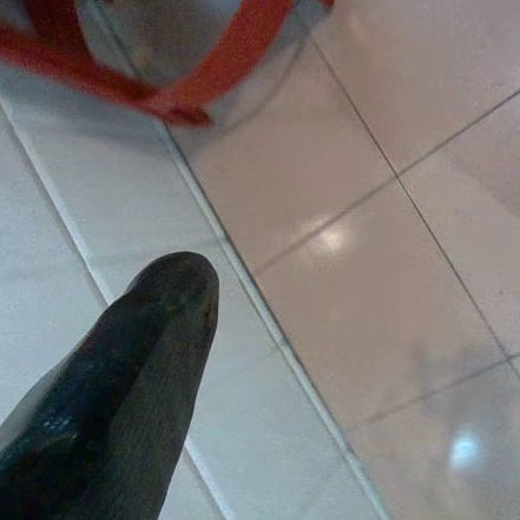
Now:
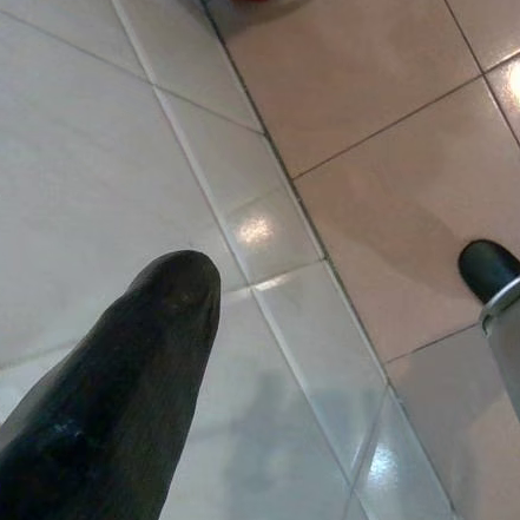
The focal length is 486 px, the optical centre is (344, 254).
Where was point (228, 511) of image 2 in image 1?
out of view
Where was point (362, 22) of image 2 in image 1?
[294, 136]
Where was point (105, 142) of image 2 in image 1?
[26, 343]
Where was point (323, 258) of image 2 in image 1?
[281, 345]
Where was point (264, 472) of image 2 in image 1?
out of view
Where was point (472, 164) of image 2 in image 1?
[398, 259]
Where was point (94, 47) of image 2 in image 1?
[28, 255]
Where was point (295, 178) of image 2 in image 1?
[254, 275]
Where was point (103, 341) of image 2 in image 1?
on the gripper
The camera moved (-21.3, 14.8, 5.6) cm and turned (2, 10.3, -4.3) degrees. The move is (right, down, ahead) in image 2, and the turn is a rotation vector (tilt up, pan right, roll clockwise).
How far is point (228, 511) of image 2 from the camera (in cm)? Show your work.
Same point in image 1: out of view, so can't triangulate
Depth by eye ≈ 27.7 cm
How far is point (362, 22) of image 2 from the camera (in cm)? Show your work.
Same point in image 1: (294, 136)
Lens distortion: small
With the camera's turn undone = (294, 136) rotated by (-2, -10.3, 4.3) degrees = (213, 143)
Shift in x = 213 − 362 = -149 px
Pixels from centre = 213 − 344 = -131 px
Depth = (focal length × move right − pixels from centre × move ahead) ÷ shift = (486 × (-21.3) − (-131) × 5.6) ÷ (-149) = (-10351.8 − (-733.6)) ÷ (-149) = -9618.2 ÷ (-149) = 64.6 cm
